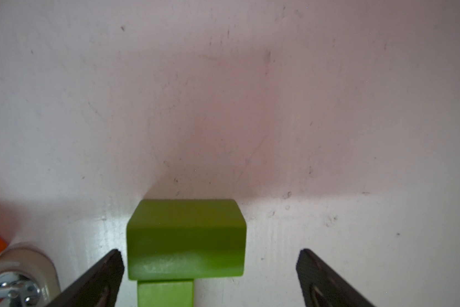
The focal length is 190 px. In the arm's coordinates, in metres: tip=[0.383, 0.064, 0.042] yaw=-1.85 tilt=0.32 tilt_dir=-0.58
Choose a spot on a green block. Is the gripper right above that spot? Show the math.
Green block: at (185, 237)
Where the gripper would land: (214, 256)
Error right in the image ≈ -0.015 m
Error up in the image ≈ 0.010 m
Image right, in the arm's axes = (cos(yaw), sin(yaw)) = (cos(-1.85), sin(-1.85)) = (-0.276, -0.961)
Image up, in the arm's axes = (-sin(yaw), cos(yaw)) = (0.961, -0.276)
Move = error right × image right + error up × image up = -0.015 × (-0.276, -0.961) + 0.010 × (0.961, -0.276) = (0.014, 0.012) m
Goal = tip + move = (0.383, 0.064) + (0.014, 0.012) = (0.397, 0.076) m
Distance to move = √(0.014² + 0.012²) = 0.018 m
Lined up (within 0.02 m)? 0.018 < 0.02, so yes
